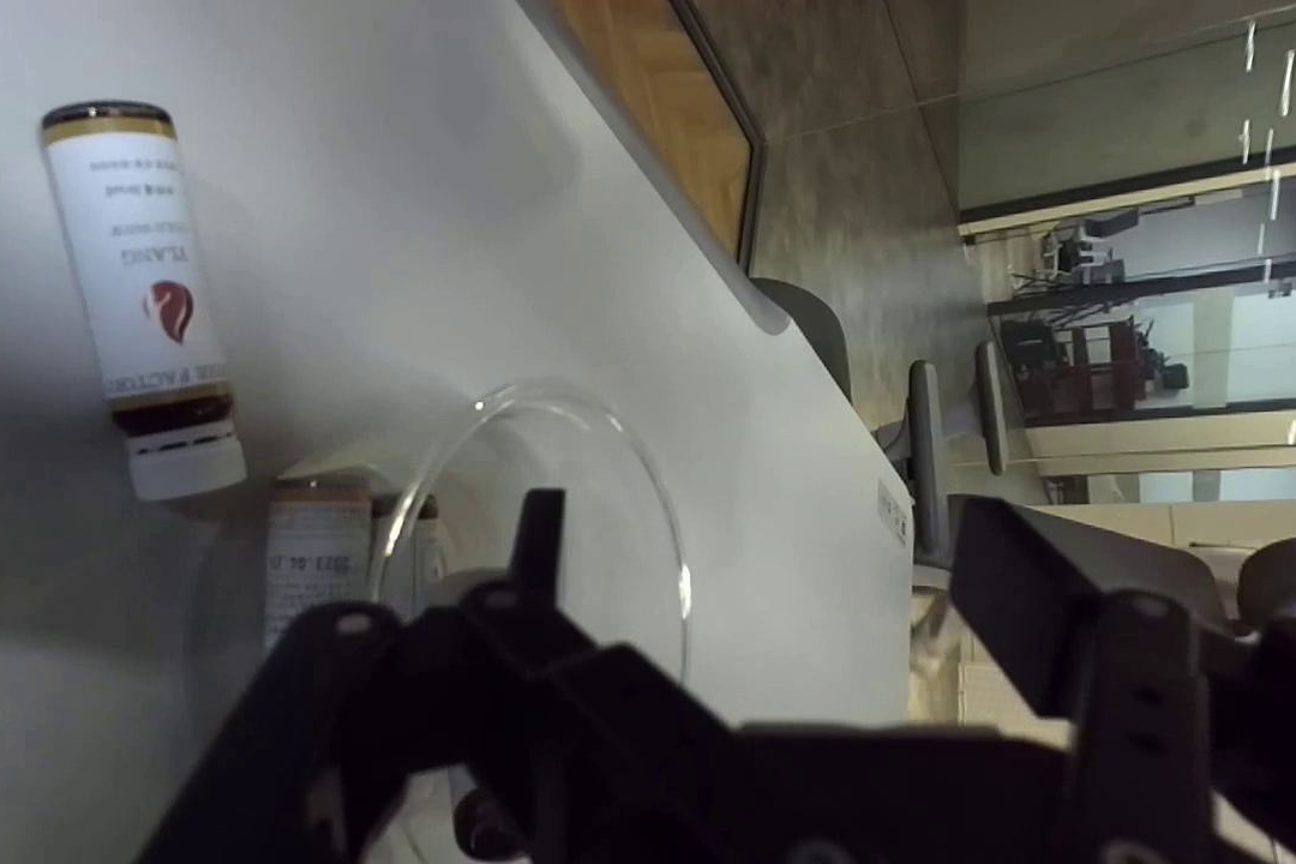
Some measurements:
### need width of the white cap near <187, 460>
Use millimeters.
14 mm

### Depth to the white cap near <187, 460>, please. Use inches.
7.3 in

